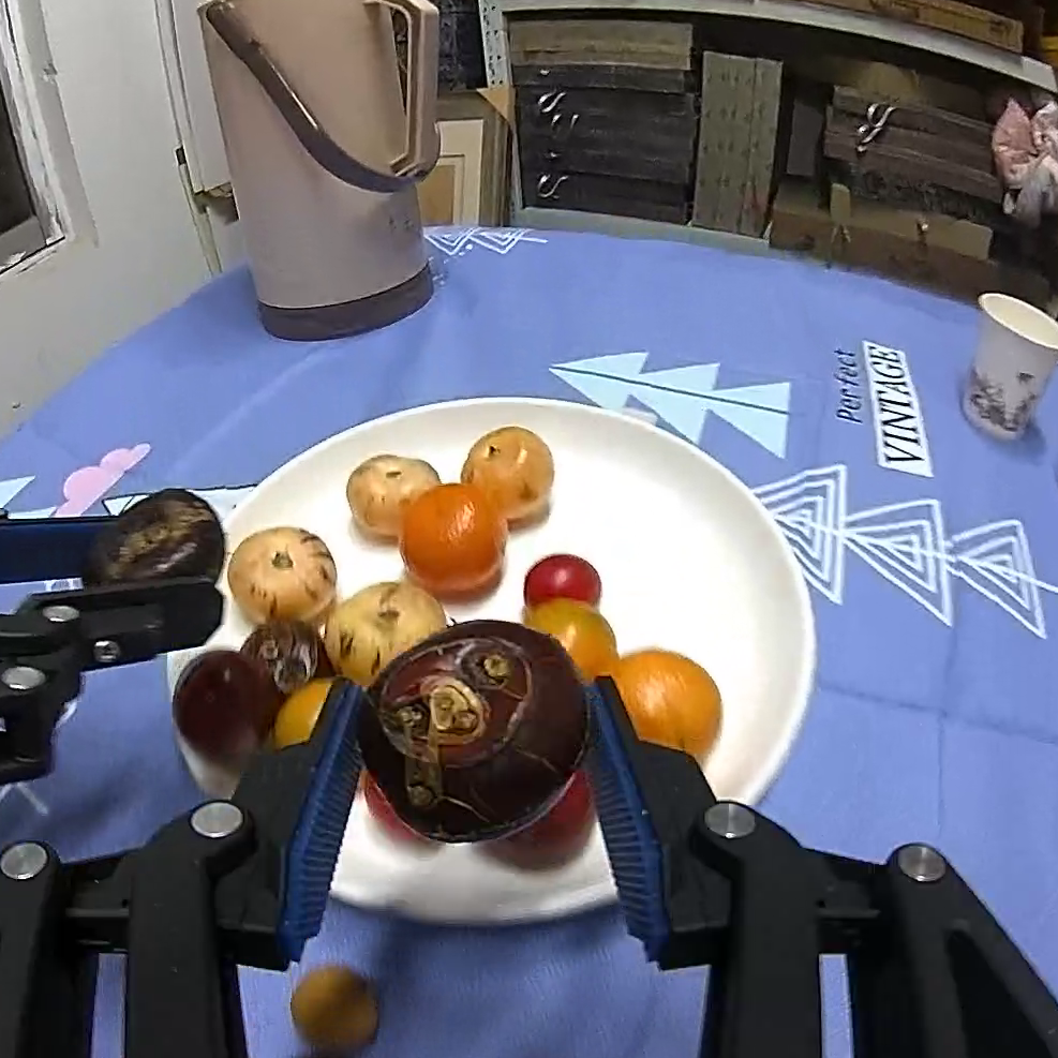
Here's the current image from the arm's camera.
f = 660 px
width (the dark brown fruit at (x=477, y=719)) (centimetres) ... 3.9
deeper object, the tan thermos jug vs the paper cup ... tan thermos jug
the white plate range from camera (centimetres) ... 28.1
